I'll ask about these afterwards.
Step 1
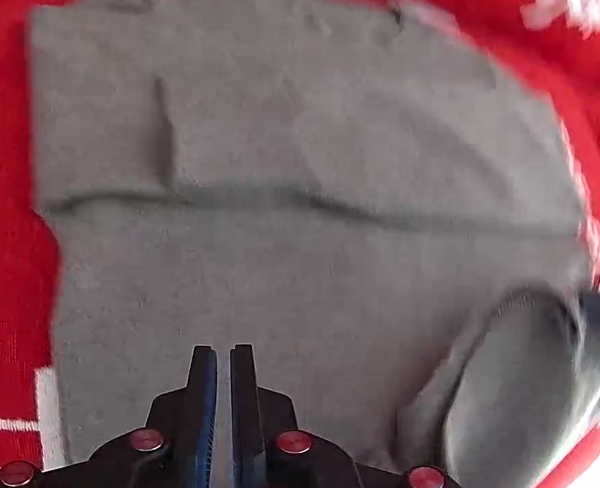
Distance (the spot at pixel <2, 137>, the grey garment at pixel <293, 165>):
6.8 inches
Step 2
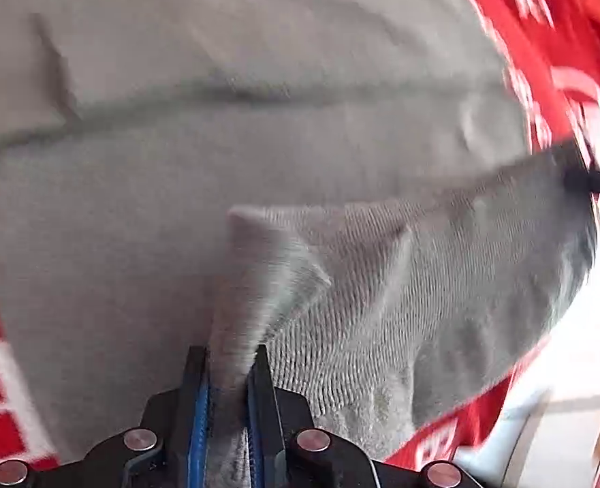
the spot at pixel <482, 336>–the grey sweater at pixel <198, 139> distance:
6.9 inches
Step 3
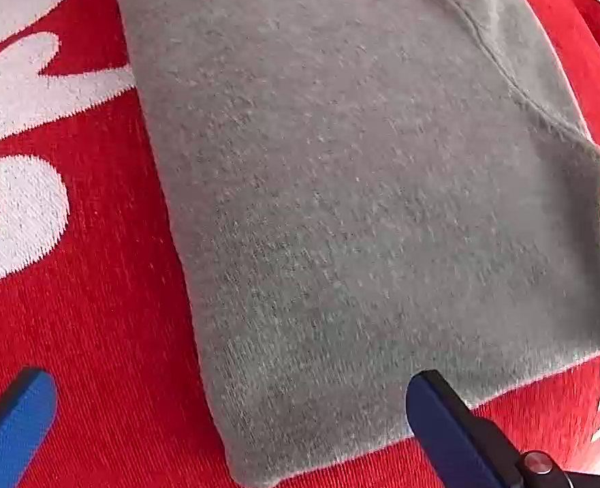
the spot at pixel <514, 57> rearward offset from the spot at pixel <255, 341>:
1.8 inches
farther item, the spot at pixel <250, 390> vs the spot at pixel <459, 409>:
the spot at pixel <250, 390>
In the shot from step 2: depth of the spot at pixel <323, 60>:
9.3 inches
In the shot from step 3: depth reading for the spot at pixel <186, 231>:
5.8 inches
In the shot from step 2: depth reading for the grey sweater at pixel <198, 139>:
7.7 inches
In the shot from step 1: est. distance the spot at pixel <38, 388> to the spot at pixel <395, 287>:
7.6 inches
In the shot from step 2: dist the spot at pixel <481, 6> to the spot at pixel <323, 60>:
12.7 inches
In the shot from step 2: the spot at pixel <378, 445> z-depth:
6.8 inches
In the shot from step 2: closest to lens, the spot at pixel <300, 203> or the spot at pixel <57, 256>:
the spot at pixel <57, 256>
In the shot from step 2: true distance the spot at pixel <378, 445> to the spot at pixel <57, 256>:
6.5 inches
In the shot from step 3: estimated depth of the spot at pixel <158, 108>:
5.9 inches
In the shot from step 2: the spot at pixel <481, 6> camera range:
16.2 inches
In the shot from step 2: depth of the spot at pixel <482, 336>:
7.9 inches
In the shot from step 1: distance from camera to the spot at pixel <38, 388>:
6.2 inches
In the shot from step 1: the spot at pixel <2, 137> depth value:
7.6 inches
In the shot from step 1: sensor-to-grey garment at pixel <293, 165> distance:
8.9 inches
